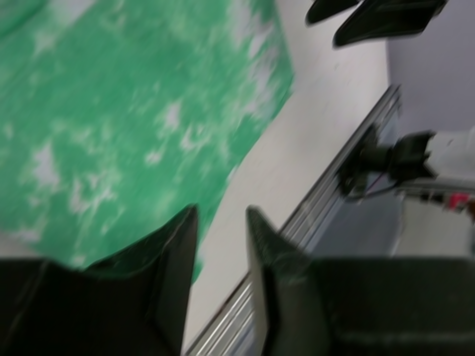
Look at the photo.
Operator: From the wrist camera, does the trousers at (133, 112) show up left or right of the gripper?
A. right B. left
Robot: B. left
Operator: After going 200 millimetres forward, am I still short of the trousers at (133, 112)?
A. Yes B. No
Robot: B. No
